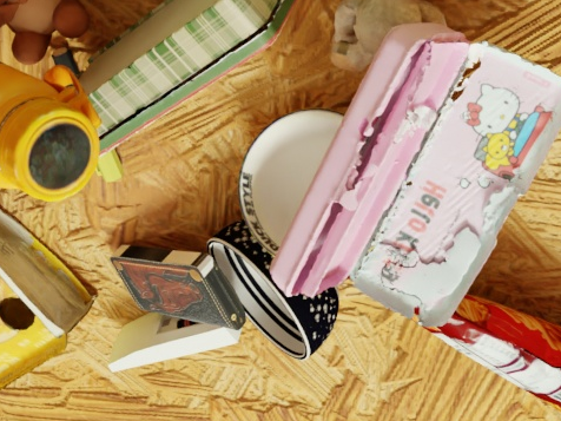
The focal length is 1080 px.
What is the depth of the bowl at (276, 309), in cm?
87.2
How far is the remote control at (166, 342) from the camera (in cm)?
96.6
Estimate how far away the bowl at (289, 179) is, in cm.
81.1
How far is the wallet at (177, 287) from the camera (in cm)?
92.4
